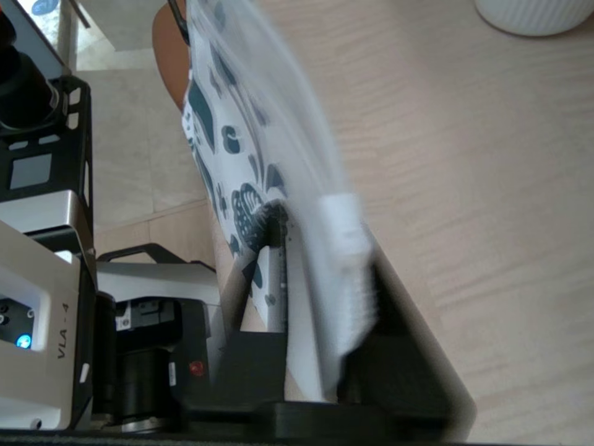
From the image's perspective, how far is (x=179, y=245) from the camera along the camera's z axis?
46.26 inches

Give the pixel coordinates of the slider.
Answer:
[347,248]

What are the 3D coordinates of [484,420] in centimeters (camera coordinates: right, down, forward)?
(9.5, 10.0, 20.6)

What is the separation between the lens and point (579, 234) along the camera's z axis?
0.25 meters

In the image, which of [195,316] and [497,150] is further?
[195,316]

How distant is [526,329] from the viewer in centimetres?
22.4

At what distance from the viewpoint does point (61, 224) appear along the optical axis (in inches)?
18.76

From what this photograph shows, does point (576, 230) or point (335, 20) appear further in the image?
point (335, 20)

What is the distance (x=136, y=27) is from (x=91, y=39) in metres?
0.22

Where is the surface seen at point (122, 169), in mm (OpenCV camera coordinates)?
(-606, -187, 1350)

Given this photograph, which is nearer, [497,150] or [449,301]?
[449,301]

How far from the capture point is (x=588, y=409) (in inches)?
8.00

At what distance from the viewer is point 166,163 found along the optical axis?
4.381 feet

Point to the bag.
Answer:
(233, 123)

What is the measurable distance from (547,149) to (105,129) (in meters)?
1.51

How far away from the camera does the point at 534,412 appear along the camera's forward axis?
0.20m

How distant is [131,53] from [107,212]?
31.00 inches

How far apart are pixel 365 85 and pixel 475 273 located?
6.68 inches

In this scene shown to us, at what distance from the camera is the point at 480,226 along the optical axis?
0.26 metres
